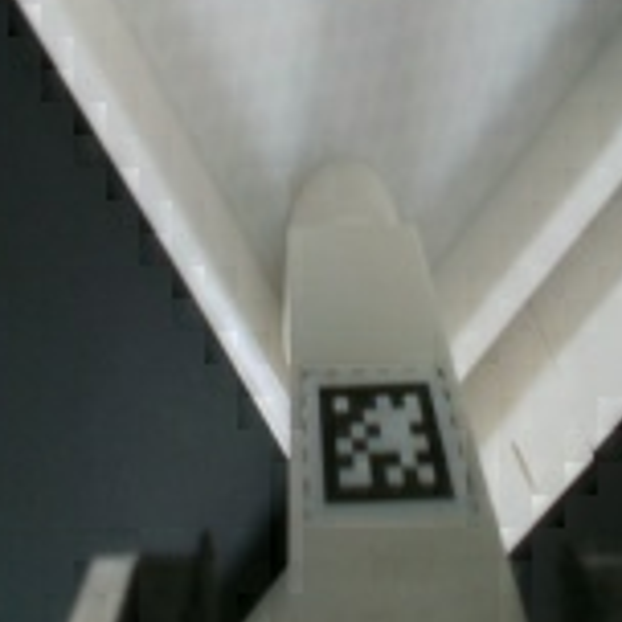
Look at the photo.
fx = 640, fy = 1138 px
<question>whether the spot at pixel <443, 476> is farther from the viewer than the spot at pixel <14, 534></question>
<answer>No</answer>
<question>Any idea how far the spot at pixel <370, 542> is from the spot at pixel <14, 534>? Roughly is fine.</question>
<answer>approx 0.15m</answer>
<question>From the camera, how far is the spot at pixel <67, 6>? Roughly is fine.</question>
<answer>Roughly 0.14m.</answer>
<question>How much farther from the camera is the spot at pixel <218, 550> than the spot at pixel <443, 157>? Roughly is fine.</question>
<answer>Approximately 0.03m.</answer>
<question>Is distance camera to the spot at pixel <218, 419> smaller than 0.1m?</question>
<answer>No</answer>
<question>Between the spot at pixel <218, 419> and the spot at pixel <443, 157>, how far is it? Roughly is fine.</question>
<answer>That's roughly 0.08m.</answer>
<question>Work out how far the spot at pixel <370, 542> is from the camera's viewpoint. Roughly is fine.</question>
<answer>It's roughly 0.09m from the lens.</answer>
